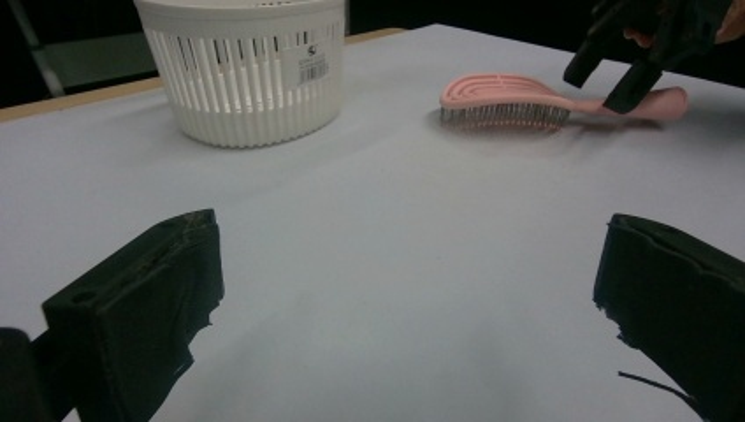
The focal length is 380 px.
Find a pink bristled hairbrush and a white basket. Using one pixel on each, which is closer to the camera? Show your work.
Pink bristled hairbrush: pixel (487, 101), depth ≈ 33.1 cm
White basket: pixel (246, 53), depth ≈ 25.5 cm
Compare the depths: 25.5 < 33.1
Answer: white basket
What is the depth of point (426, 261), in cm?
20.9
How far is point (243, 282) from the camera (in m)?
0.193
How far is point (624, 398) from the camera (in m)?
0.152
